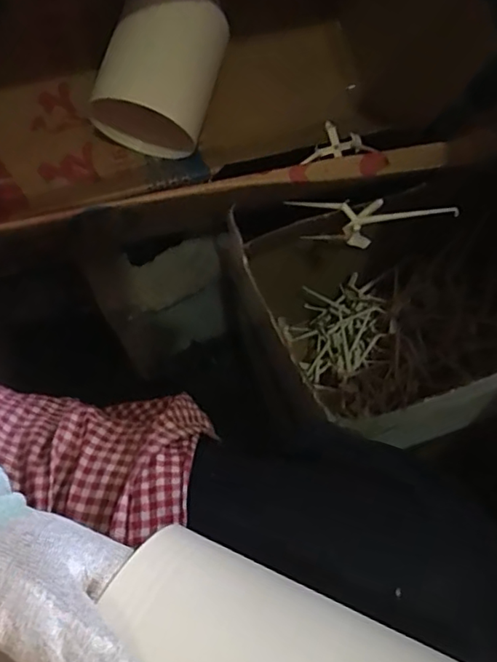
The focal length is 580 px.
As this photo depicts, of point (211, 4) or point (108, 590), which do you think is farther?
point (211, 4)

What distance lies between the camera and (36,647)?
7.44 inches

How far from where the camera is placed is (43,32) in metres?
0.797

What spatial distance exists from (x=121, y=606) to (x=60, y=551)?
0.100 ft

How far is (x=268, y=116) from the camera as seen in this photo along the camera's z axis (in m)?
0.791

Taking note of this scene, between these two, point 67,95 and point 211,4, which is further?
point 67,95

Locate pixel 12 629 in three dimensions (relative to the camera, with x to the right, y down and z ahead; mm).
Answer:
(-77, 97, 192)

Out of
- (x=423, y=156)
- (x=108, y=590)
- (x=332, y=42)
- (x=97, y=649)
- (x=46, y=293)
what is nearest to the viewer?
(x=97, y=649)

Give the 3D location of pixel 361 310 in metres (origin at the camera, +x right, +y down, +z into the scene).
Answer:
(0.155, -0.029, 0.801)

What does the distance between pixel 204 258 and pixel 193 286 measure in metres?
0.039

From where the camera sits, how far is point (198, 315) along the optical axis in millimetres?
830

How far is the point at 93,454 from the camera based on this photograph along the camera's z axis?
0.372 metres

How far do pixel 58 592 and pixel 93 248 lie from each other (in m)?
0.587

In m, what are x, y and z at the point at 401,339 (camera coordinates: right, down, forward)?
(0.208, 0.011, 0.796)

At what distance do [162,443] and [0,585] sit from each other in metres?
0.169

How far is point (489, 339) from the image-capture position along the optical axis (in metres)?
0.782

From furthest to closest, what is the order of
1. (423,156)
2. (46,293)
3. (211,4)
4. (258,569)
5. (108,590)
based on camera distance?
(46,293) → (211,4) → (423,156) → (258,569) → (108,590)

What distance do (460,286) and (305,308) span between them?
0.709 feet

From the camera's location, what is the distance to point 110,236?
735 millimetres

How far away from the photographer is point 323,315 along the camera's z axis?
84.7 centimetres

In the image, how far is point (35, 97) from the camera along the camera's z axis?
2.630 feet

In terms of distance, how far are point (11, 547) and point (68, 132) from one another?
27.44 inches
